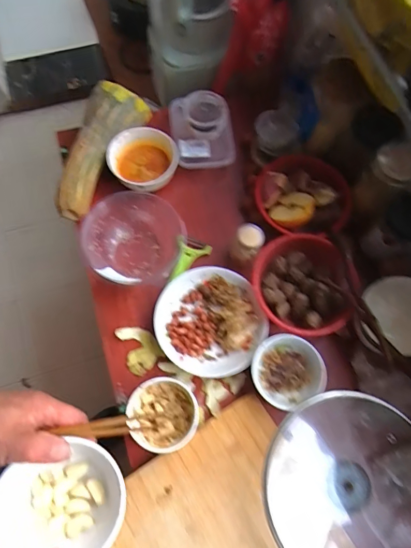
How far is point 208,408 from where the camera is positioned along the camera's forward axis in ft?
2.074

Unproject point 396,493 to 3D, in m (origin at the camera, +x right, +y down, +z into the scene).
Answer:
(0.299, 0.345, 0.596)

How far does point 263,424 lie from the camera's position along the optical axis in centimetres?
60.9

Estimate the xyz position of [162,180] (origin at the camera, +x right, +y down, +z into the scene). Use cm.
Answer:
(-8.3, -17.9, 72.7)

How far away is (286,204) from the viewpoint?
0.712 metres

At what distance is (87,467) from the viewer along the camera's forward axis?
38.0 cm

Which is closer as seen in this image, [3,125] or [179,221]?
[179,221]

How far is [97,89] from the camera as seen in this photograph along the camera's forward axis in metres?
0.738

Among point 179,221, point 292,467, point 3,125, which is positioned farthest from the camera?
point 3,125

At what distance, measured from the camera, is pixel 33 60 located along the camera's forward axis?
187.5cm

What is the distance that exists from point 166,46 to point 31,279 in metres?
1.239

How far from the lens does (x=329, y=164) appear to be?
29.48 inches

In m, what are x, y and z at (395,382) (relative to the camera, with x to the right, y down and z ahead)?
(0.307, 0.175, 0.615)

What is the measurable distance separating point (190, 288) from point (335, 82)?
473 millimetres

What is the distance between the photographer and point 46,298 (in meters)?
1.787

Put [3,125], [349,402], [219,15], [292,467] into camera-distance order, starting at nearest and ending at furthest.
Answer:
[292,467]
[349,402]
[219,15]
[3,125]

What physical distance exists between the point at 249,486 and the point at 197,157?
59.8 centimetres

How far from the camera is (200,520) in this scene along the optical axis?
56.2 centimetres

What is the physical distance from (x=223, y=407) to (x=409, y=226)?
447mm

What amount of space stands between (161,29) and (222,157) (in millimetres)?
386

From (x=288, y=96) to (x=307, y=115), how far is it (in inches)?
2.43

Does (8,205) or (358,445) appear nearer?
(358,445)

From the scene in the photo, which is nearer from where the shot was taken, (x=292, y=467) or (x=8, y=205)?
(x=292, y=467)
